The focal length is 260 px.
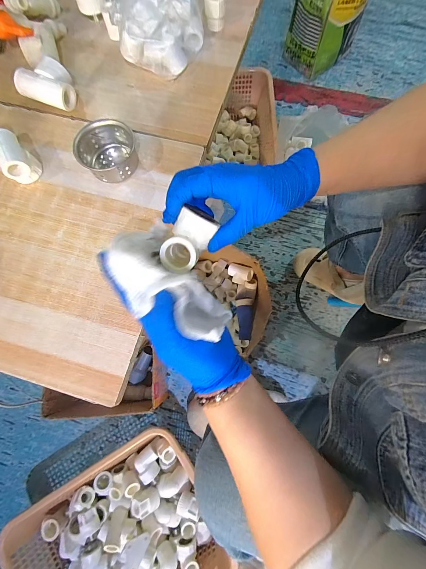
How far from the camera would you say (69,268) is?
1.050 feet

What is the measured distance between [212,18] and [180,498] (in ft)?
3.091

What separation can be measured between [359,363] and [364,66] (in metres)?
1.216

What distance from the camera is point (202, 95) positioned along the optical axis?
387 millimetres

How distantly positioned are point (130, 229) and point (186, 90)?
0.786ft

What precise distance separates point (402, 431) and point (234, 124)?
3.058ft

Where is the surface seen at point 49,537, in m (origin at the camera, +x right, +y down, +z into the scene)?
(-0.381, 0.588, 0.606)

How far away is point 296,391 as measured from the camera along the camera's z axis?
0.711 m

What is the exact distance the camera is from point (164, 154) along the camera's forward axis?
359 mm

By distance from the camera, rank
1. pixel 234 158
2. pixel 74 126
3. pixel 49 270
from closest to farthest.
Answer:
pixel 49 270, pixel 74 126, pixel 234 158

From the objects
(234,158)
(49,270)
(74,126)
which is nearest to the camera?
(49,270)

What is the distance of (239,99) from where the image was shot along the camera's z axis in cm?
91.0

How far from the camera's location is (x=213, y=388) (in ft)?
0.745

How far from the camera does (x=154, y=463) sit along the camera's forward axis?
62.0cm

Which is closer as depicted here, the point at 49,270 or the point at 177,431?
the point at 49,270

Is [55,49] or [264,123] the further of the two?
[264,123]

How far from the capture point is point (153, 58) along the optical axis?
0.379 meters

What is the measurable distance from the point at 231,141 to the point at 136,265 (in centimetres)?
79.6

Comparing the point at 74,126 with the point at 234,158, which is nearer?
the point at 74,126

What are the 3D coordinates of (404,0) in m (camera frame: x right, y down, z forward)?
(0.788, -1.169, 1.068)

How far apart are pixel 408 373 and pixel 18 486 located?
96.2 centimetres

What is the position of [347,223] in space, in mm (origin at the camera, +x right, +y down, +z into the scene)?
(205, -93, 395)

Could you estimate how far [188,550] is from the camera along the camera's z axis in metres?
0.578
